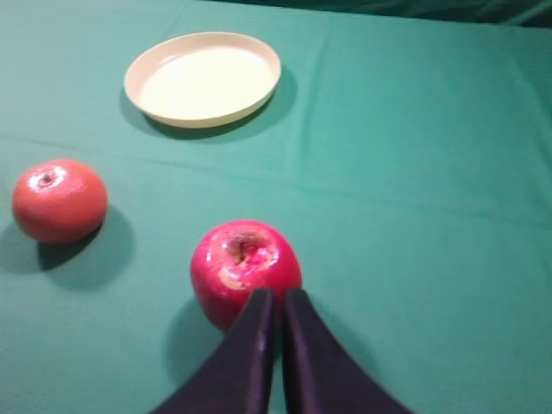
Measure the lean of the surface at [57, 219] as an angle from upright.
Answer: 32 degrees
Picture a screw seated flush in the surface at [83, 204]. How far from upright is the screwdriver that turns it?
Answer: 61 degrees
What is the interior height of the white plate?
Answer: 1.9 cm
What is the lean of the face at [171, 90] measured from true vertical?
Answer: 88 degrees
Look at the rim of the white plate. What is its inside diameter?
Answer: 18.2 cm
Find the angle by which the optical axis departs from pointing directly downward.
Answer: 40 degrees
